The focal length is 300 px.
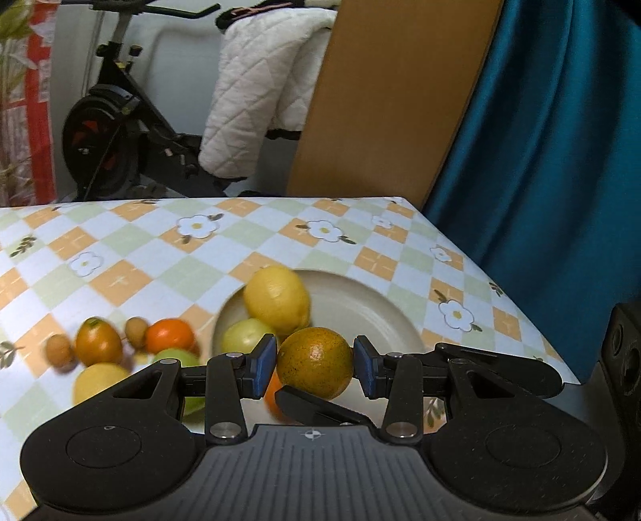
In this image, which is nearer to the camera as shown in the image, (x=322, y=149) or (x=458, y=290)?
(x=458, y=290)

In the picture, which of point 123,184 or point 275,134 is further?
point 123,184

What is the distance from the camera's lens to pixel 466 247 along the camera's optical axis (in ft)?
2.03

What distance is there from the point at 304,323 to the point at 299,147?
0.47 m

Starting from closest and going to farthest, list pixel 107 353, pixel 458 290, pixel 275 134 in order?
1. pixel 107 353
2. pixel 458 290
3. pixel 275 134

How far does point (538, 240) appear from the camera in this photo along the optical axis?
0.45 meters

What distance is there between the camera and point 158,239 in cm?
33.0

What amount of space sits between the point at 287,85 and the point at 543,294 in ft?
2.44

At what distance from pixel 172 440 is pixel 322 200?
19.34 inches

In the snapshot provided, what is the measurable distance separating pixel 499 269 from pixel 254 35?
0.80 meters

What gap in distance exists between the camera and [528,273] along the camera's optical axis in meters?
0.47

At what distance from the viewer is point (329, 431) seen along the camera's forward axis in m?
0.06

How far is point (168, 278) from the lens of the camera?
28.9 centimetres

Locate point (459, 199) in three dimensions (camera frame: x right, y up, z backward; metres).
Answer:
(0.322, 0.159, -0.598)

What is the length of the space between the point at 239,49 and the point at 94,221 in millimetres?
584

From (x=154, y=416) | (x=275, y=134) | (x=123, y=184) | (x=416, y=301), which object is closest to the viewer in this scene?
(x=154, y=416)

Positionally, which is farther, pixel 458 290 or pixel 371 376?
pixel 458 290

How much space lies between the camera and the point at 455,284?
412 millimetres

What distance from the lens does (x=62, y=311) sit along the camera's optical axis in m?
0.21

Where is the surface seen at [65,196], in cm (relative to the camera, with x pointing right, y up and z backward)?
(-115.6, 34.5, -100.3)

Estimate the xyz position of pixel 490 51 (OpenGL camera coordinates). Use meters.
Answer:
(0.365, 0.453, -0.411)

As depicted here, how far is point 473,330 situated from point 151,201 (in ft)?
1.58

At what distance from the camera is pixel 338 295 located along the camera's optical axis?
310 millimetres
